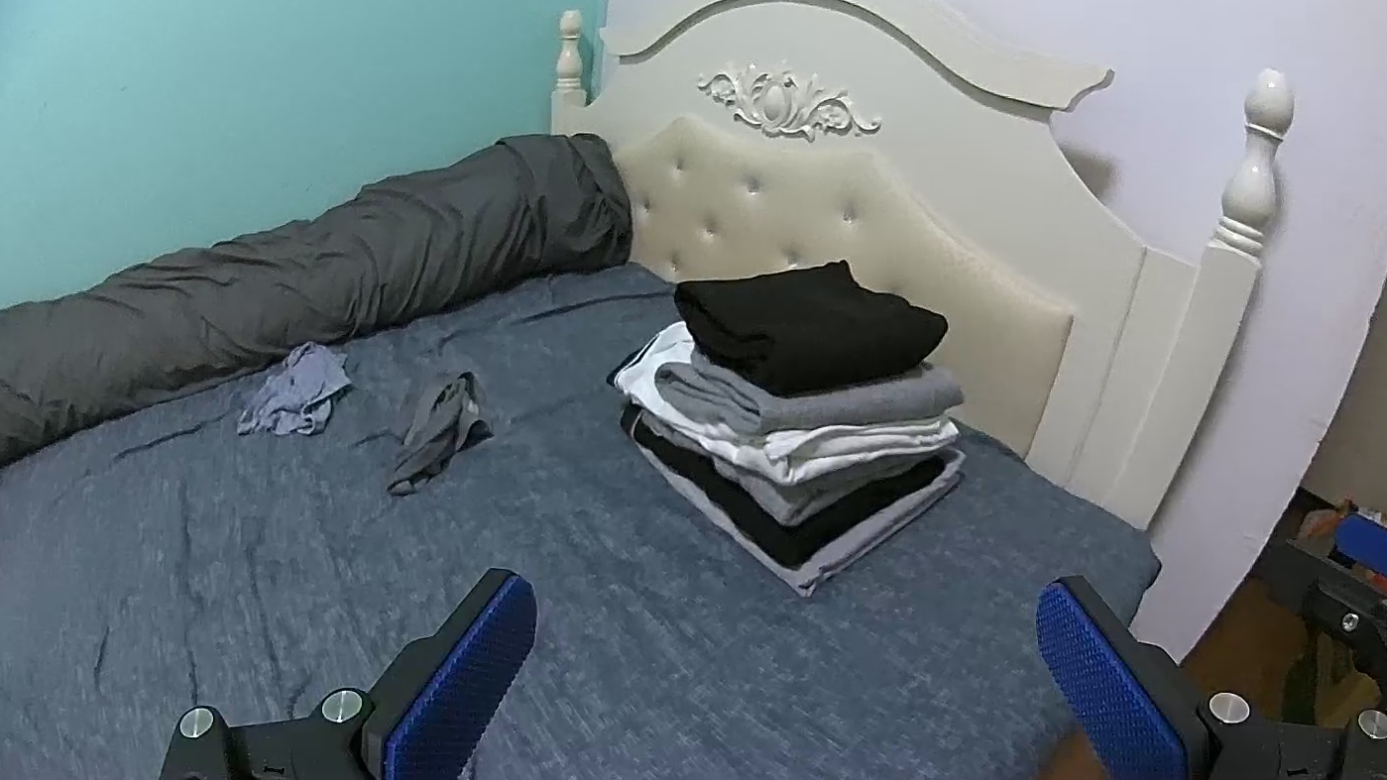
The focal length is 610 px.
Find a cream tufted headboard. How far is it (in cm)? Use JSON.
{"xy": [807, 113], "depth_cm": 85.9}
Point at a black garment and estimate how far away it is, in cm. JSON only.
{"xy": [801, 328], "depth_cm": 54.5}
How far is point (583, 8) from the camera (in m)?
1.238
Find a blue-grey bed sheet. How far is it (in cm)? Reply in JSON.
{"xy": [724, 775], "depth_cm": 40.3}
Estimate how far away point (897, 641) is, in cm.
52.5
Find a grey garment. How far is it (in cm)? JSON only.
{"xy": [294, 399], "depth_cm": 71.7}
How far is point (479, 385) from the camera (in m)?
0.851
